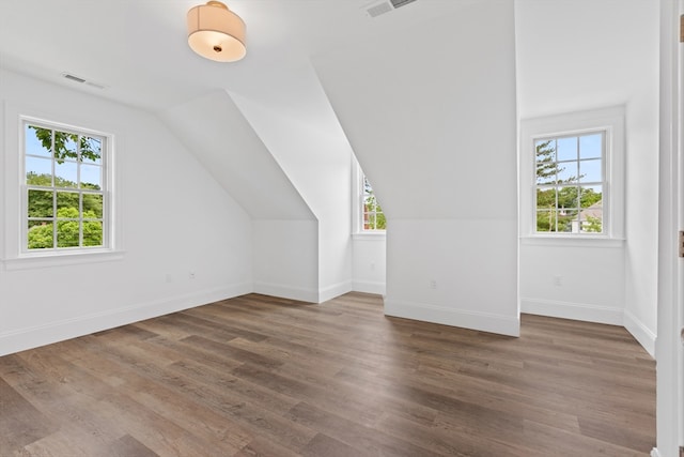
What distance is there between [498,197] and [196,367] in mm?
3351

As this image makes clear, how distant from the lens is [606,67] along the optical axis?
2918 millimetres

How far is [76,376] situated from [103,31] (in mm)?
2726

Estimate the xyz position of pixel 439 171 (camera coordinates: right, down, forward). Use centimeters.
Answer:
(105, -61, 345)

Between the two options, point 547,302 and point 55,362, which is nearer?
point 55,362

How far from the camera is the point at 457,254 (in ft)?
12.5

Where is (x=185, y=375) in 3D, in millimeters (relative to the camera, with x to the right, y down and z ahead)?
(-1280, 1197, 2625)

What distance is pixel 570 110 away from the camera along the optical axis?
3967 mm

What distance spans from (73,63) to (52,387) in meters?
2.77

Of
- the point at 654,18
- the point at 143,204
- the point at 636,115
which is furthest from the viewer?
the point at 143,204

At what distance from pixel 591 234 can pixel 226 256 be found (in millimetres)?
5126

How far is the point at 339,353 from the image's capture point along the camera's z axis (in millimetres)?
3033

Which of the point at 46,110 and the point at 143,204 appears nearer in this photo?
the point at 46,110

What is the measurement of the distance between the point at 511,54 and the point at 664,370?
2.17 metres

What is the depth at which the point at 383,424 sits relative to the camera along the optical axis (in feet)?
6.48

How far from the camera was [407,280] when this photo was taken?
4.14 meters

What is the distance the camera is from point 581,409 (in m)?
2.11

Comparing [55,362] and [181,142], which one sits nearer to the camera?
[55,362]

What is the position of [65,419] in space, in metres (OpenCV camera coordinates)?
(-1.76, 1.21, 2.05)

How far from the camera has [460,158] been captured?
3262 mm

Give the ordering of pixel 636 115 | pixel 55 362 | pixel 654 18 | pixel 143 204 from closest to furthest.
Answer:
1. pixel 654 18
2. pixel 55 362
3. pixel 636 115
4. pixel 143 204

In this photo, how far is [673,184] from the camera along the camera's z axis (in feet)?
4.46

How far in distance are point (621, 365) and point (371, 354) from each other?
6.96 ft
